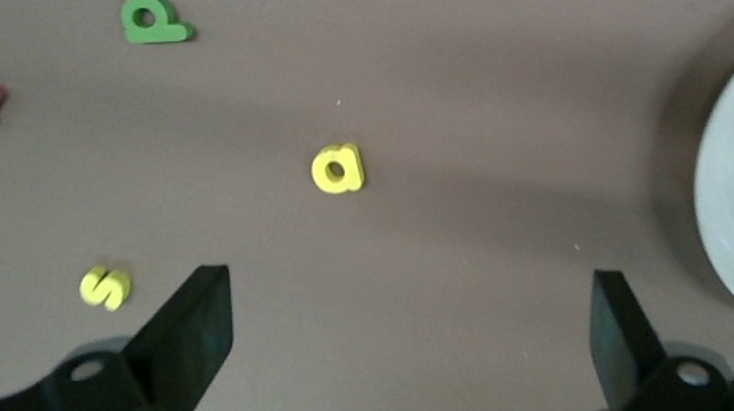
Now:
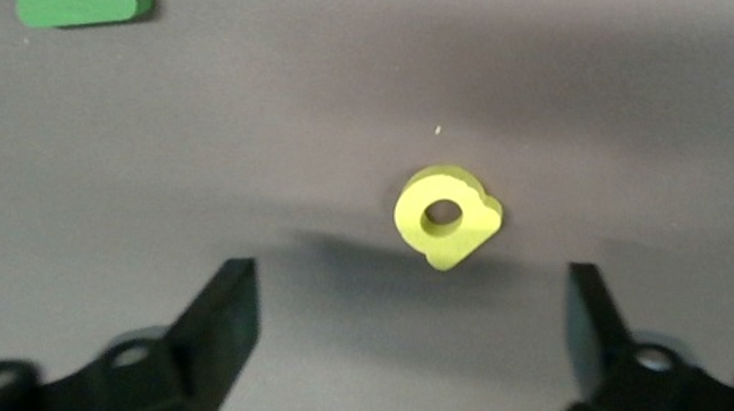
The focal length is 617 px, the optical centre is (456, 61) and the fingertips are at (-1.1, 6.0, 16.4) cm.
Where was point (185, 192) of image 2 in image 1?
[203, 133]
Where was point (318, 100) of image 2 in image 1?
[277, 85]
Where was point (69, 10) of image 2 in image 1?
[151, 35]
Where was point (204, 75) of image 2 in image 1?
[218, 70]
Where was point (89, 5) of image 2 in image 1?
[162, 33]
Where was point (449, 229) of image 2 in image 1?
[338, 179]
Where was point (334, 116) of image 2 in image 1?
[285, 95]
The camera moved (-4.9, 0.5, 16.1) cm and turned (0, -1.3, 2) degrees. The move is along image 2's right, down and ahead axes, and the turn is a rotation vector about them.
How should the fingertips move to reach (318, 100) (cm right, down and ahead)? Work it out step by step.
Same point in image 1: (277, 85)
Lens distortion: small
Without the rotation = (277, 85) rotated by (0, 1.3, -2) degrees = (293, 91)
Parallax in x = 293 - 318 = -25 px
Pixels from centre = 293 - 456 = -163 px
Depth = (focal length × move right - pixels from centre × move ahead) / parallax = (617 × (-4.9) - (-163) × 16.1) / (-25) = (-3023.3 - (-2624.3)) / (-25) = -399 / (-25) = 16.0 cm
Right of the camera = (x - centre x) × depth / focal length = (318 - 456) × 16.0 / 617 = -3.6 cm
Down from the camera = (y - centre y) × depth / focal length = (100 - 61) × 16.0 / 617 = 1.0 cm
From the fingertips = (right, down, depth) - fingertips = (-3.6, 1.0, 16.0) - (-1.1, 6.0, 16.4) = (-2.5, -5.0, -0.4) cm
Is that point where the fingertips would close? no
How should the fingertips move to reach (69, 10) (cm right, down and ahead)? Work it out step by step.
Same point in image 1: (151, 35)
Lens distortion: small
Without the rotation = (151, 35) rotated by (0, 1.3, -2) degrees = (168, 46)
Parallax in x = 168 - 69 = 99 px
Pixels from centre = 168 - 456 = -288 px
Depth = (focal length × move right - pixels from centre × move ahead) / parallax = (617 × (-4.9) - (-288) × 16.1) / 99 = (-3023.3 - (-4636.8)) / 99 = 1613.5 / 99 = 16.3 cm
Right of the camera = (x - centre x) × depth / focal length = (69 - 456) × 16.3 / 617 = -10.2 cm
Down from the camera = (y - centre y) × depth / focal length = (10 - 61) × 16.3 / 617 = -1.3 cm
From the fingertips = (right, down, depth) - fingertips = (-10.2, -1.3, 16.3) - (-1.1, 6.0, 16.4) = (-9.1, -7.3, -0.1) cm
Is that point where the fingertips would close? no
